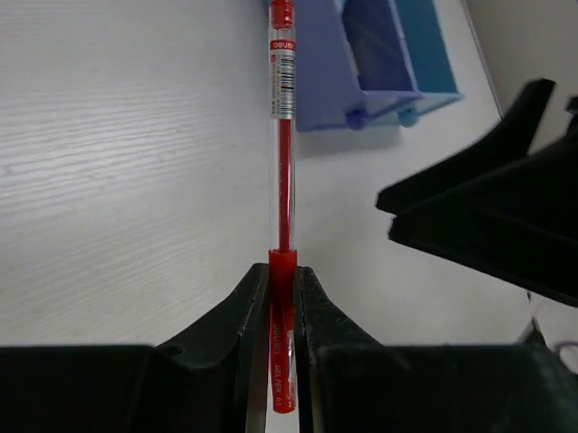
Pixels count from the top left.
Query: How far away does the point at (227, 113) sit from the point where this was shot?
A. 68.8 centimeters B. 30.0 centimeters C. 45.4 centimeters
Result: B
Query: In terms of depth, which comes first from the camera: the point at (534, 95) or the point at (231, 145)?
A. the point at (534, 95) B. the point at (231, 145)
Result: A
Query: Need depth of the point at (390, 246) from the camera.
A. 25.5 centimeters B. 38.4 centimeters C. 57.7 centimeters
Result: B
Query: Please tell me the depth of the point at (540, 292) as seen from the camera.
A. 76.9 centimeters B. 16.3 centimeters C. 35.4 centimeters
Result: B
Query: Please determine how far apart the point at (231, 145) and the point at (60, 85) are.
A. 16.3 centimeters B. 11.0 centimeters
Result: B
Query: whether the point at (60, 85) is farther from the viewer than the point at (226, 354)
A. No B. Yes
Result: B
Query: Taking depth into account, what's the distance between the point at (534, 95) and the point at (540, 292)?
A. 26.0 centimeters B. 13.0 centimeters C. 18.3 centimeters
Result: B
